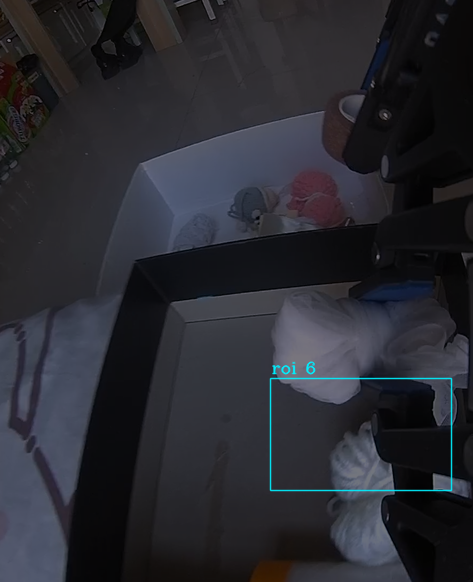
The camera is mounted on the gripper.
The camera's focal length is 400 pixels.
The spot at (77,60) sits 1.899 metres from the camera.
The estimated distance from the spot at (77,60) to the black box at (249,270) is 2.332 metres.
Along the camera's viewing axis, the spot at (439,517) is 0.064 metres out.
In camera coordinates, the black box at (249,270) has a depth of 0.228 metres.
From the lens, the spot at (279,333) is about 0.132 metres away.
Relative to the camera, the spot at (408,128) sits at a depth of 0.083 metres.
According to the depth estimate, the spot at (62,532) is 0.217 metres from the camera.
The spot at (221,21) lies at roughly 1.463 metres from the camera.
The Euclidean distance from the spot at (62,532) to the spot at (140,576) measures 0.080 metres.
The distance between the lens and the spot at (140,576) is 0.173 metres.
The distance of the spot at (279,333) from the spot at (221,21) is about 1.796 metres.
